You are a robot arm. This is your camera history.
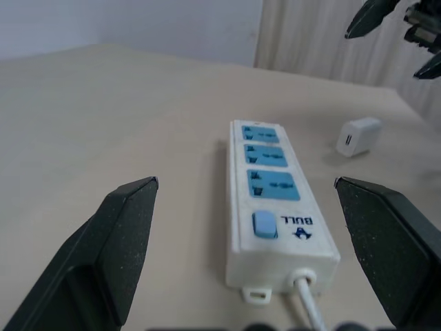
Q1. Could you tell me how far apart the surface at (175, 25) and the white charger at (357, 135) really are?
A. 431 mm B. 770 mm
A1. B

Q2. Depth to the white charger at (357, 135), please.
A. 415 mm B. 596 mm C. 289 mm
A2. C

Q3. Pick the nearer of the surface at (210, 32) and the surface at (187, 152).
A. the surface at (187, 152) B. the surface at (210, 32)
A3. A

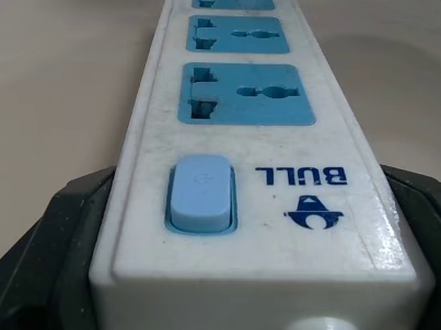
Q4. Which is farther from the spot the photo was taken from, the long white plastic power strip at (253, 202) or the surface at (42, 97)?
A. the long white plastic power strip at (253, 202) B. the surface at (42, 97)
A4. B

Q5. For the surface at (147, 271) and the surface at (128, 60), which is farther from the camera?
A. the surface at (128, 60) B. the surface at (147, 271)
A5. A

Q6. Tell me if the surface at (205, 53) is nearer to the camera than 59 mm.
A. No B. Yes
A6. A

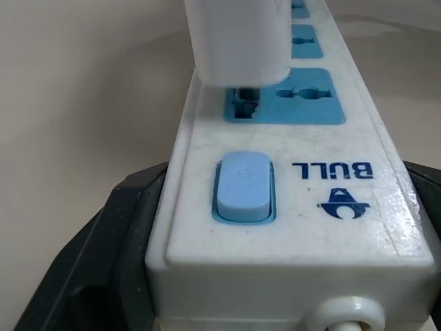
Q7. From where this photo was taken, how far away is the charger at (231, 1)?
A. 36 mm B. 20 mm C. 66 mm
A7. C

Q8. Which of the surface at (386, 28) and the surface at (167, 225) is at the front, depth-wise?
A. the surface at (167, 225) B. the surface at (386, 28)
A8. A

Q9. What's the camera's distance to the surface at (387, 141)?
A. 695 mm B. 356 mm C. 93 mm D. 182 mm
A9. C

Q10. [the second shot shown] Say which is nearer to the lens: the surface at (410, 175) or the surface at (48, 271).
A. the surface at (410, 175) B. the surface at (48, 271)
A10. B

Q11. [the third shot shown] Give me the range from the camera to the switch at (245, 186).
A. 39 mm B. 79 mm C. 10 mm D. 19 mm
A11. B

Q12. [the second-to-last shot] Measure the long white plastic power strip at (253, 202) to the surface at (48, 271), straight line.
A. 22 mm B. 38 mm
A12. B

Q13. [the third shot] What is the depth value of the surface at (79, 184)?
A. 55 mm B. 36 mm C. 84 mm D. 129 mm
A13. D

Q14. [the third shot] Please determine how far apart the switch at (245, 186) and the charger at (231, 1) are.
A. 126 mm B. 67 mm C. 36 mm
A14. C

